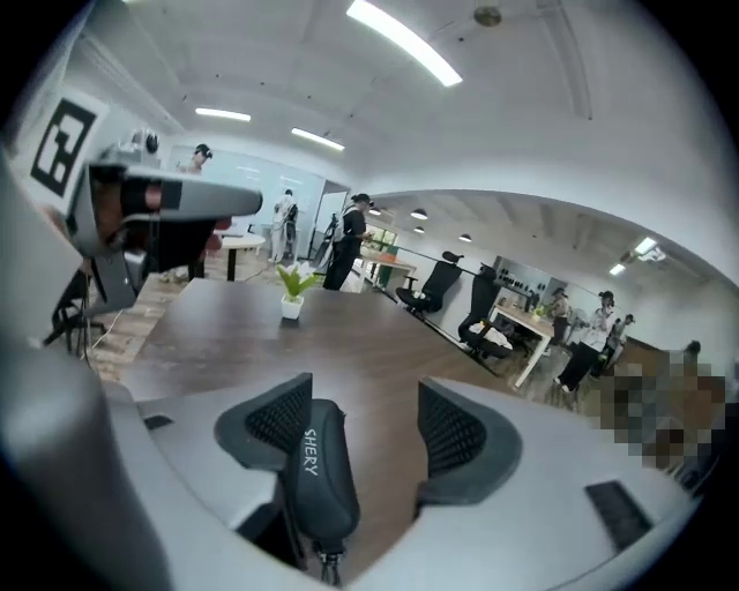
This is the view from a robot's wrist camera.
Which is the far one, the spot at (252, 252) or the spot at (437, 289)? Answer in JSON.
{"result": "spot at (252, 252)"}
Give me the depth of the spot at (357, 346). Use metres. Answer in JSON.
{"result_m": 0.42}
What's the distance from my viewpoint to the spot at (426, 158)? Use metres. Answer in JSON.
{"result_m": 2.81}
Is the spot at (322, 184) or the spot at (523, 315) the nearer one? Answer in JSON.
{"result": "spot at (523, 315)"}
